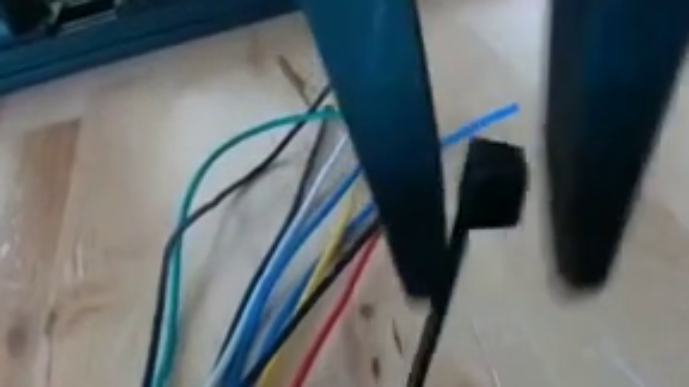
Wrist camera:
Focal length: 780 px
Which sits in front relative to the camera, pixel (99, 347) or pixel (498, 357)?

Pixel (498, 357)

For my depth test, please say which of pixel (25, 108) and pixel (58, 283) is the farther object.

Pixel (25, 108)

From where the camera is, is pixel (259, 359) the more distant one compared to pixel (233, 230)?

Nope

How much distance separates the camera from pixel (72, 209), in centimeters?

28.6 centimetres

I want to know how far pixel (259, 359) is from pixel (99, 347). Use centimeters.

5.0 centimetres

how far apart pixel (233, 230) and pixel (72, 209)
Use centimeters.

7.5 centimetres

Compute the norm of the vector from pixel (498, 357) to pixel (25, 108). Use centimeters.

29.9 centimetres

